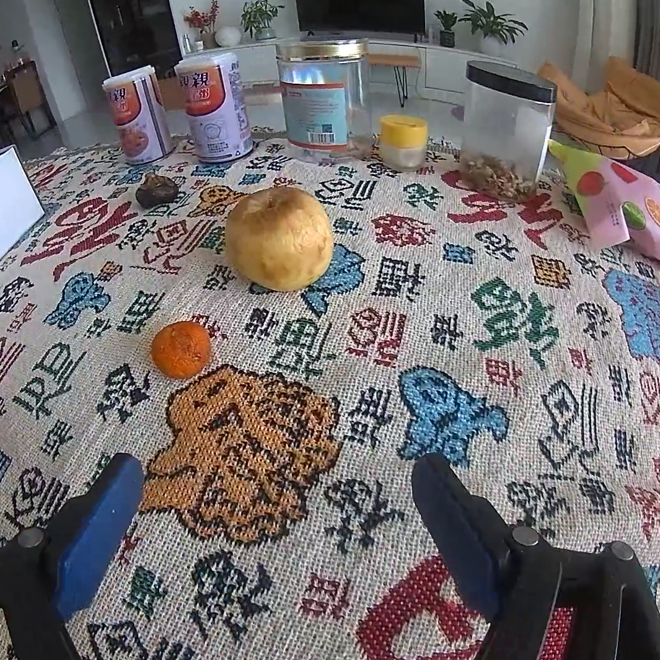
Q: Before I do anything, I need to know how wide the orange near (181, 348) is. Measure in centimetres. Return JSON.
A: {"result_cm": 3.2}
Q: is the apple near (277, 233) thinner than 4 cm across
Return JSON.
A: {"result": false}
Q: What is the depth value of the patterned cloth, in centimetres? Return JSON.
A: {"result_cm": 13.4}
